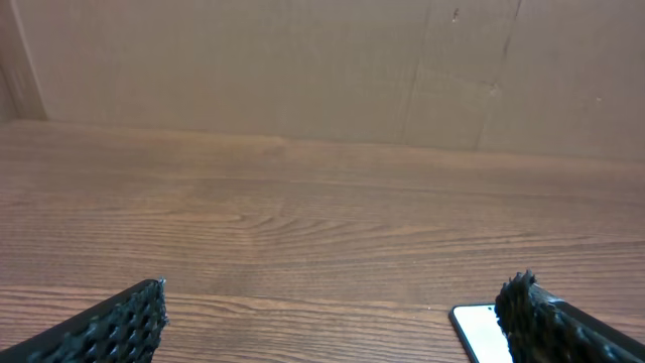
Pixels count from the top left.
how far should the hand go to the side and up or down to be in front of the phone
13.3 centimetres right, then 16.1 centimetres down
Still short of the phone after the jaws advance 30 centimetres straight ahead?
No
